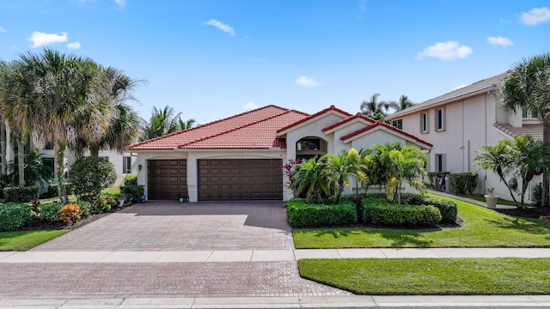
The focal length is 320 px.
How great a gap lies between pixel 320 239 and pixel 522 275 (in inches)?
196

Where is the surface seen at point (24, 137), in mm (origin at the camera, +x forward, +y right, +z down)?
(19156, -15202, -1017)

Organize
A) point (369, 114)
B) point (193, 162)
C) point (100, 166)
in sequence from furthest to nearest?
point (369, 114) → point (193, 162) → point (100, 166)

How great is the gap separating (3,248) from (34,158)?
46.8ft

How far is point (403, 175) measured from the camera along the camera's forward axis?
1207cm

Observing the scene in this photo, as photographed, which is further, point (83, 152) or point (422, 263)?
point (83, 152)

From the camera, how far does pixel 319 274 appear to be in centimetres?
710

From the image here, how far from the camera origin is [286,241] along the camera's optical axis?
9.97m

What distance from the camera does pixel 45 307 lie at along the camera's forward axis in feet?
19.3

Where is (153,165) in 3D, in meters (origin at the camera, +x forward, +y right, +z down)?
(18.86, -7.26, 0.64)

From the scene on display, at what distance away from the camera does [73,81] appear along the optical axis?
1282 centimetres

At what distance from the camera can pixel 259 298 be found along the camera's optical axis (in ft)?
20.2

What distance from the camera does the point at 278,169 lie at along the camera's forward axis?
18.2 meters

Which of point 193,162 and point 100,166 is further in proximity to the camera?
point 193,162

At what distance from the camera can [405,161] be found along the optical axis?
12.0 m

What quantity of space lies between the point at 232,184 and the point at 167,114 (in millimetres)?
15589

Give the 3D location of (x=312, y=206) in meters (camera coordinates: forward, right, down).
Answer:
(11.88, 1.41, 1.96)

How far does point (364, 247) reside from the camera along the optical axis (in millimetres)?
9148

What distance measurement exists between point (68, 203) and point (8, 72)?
571cm

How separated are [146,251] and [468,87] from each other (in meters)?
23.5

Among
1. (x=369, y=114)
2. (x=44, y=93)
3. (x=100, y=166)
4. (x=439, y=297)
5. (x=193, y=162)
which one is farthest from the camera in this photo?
(x=369, y=114)

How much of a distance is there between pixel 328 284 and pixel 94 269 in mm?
5728
